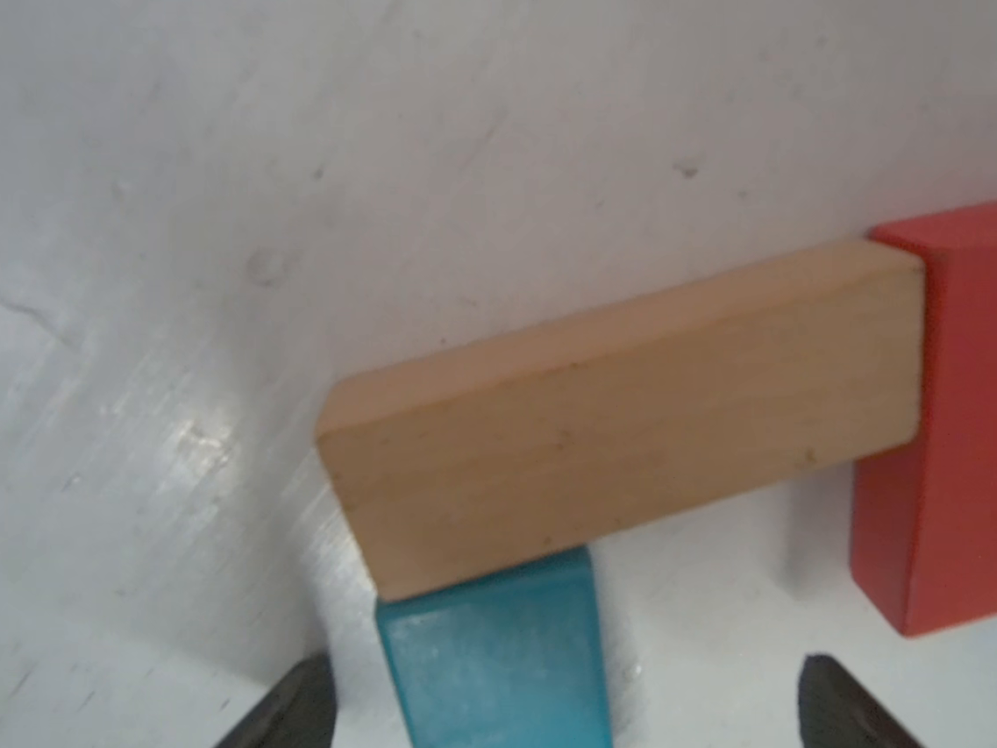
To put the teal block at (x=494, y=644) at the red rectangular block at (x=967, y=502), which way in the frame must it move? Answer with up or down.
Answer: Up.
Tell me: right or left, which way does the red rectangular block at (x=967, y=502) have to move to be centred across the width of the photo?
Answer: Left.
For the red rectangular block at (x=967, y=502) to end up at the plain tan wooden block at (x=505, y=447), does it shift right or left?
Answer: Left.
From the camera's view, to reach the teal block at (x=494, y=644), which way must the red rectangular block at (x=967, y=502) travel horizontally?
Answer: Left.
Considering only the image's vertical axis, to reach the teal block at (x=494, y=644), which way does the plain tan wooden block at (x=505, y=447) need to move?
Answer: Down.
